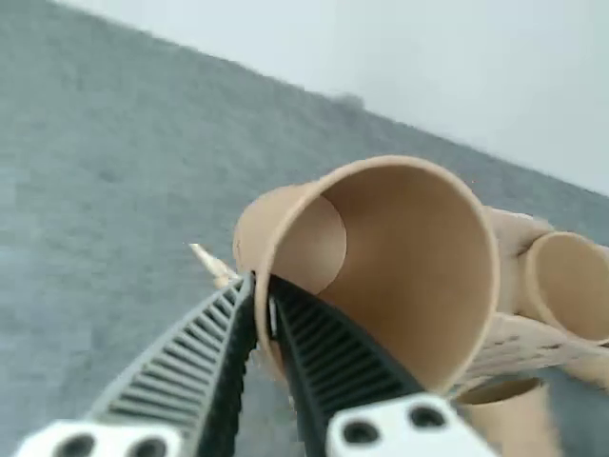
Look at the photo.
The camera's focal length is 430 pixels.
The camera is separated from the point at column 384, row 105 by 0.532 m.
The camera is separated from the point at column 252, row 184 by 0.434 m.
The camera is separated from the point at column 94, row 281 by 0.351 m.
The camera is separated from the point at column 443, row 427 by 0.073 m.
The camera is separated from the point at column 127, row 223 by 0.378 m.
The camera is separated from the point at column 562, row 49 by 0.429 m.
